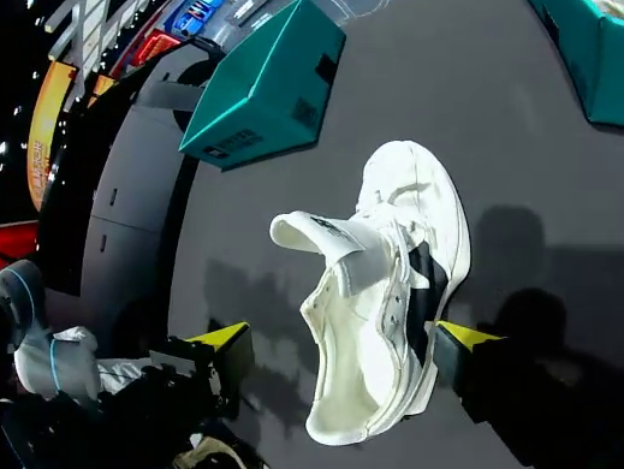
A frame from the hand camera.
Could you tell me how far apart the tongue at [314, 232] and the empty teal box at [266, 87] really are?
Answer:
29.7 centimeters
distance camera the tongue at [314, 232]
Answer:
12.3 centimeters
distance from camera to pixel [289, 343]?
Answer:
35.5 centimeters
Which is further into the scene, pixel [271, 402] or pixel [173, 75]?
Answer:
Pixel [173, 75]
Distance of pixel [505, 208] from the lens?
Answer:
19.2 centimeters
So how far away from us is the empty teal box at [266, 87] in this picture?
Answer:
32.1 centimeters
